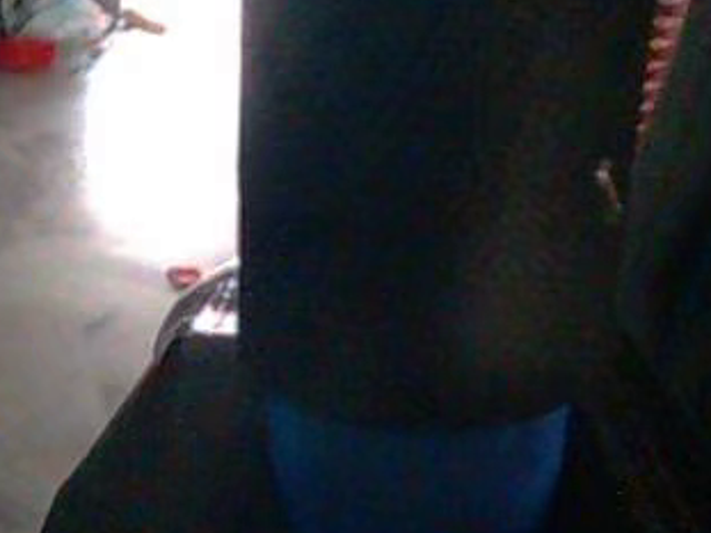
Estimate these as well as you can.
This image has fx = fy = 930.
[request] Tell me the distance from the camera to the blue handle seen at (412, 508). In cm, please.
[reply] 6.1
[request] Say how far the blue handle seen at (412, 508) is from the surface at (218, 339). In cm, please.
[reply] 2.0
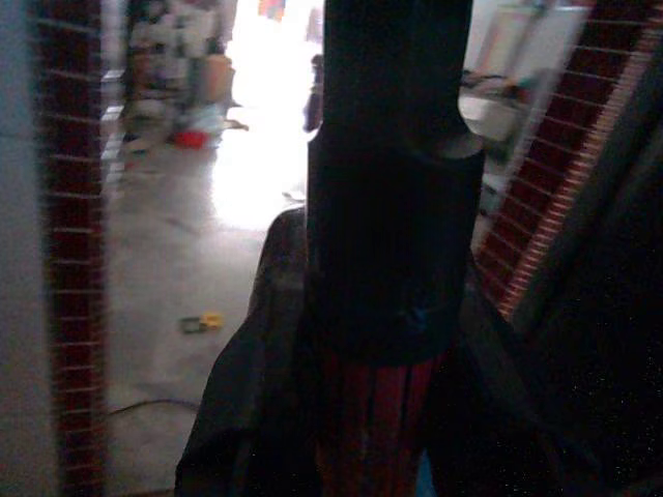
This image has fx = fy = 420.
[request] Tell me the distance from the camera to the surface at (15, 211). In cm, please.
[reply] 51.8
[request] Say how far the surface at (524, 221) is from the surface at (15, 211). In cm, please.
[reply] 94.4
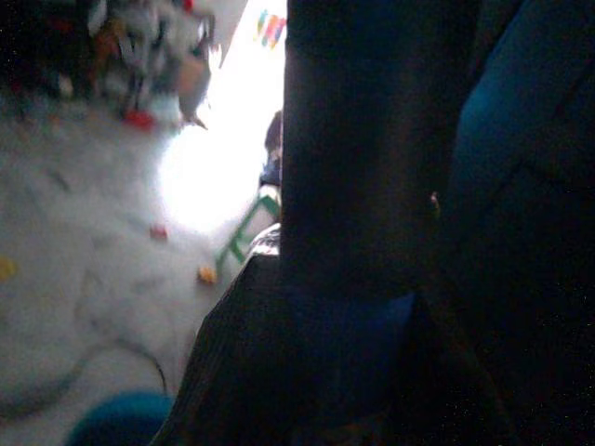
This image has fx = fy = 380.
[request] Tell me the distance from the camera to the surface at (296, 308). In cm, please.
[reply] 6.3
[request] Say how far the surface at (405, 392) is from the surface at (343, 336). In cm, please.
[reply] 1.7
